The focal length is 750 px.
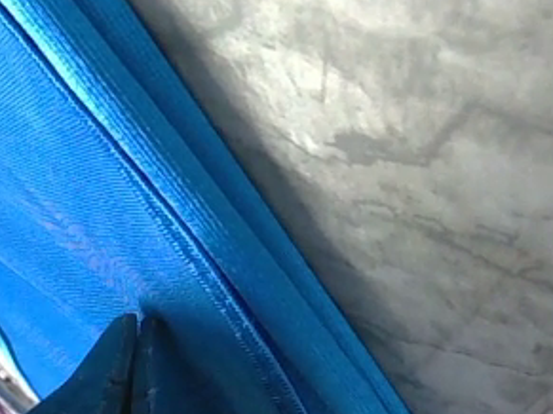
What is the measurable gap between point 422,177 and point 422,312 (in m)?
0.021

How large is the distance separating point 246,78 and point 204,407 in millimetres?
44

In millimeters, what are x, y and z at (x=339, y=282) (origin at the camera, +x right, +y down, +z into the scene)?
(7, 9, 91)

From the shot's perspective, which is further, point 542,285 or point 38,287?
point 38,287

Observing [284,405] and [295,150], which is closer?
[295,150]

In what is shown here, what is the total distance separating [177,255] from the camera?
10.7 cm

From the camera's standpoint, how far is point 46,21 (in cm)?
7.9

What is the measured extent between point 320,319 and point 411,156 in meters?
0.032

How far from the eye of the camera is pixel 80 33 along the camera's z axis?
3.12 inches

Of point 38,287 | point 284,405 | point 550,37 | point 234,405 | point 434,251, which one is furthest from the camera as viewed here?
point 38,287

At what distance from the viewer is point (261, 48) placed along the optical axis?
0.071m

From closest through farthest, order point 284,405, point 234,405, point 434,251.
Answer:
point 434,251, point 284,405, point 234,405

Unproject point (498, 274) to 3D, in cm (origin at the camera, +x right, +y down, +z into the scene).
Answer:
(2.0, 0.6, 7.1)

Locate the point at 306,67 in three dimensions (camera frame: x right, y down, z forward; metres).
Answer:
(0.003, -0.013, 0.069)

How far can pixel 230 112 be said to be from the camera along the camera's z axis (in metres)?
0.082

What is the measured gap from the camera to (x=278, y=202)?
0.289ft

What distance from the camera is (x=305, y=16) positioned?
0.213 ft

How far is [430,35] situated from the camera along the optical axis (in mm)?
58

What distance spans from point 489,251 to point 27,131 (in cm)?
7.7

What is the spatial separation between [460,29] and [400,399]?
5.8 centimetres

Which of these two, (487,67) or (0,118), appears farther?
(0,118)

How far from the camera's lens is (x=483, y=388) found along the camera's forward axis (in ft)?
0.282
